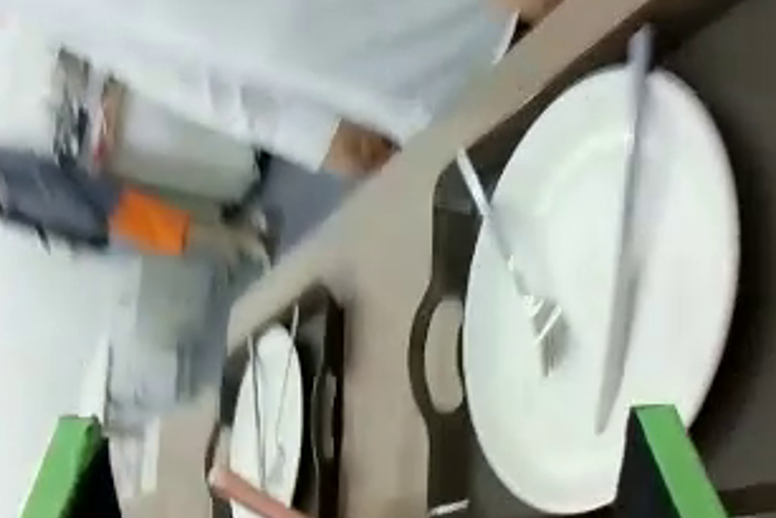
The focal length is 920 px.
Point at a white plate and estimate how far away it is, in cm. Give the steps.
Pixel: (559, 193)
Opposite edges: (569, 512), (629, 94)
Span in pixels = √((629 - 569)² + (512 - 94)²) = 422 px
Real span ≈ 23.9 cm
Distance from the camera = focal length × real span / span in pixels = 920 × 23.9 / 422 = 52.1 cm
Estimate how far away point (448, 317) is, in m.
0.717
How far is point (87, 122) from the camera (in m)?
4.683
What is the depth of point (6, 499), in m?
4.681
